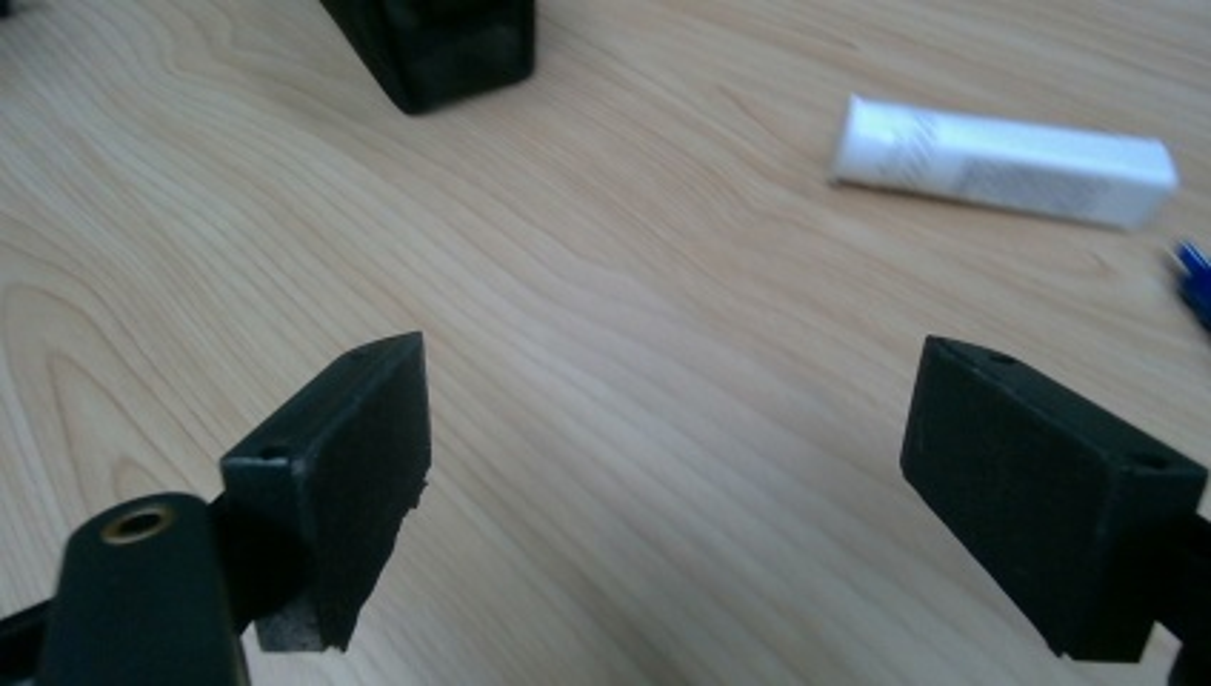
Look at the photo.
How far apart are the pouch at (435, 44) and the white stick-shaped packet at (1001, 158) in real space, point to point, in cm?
18.5

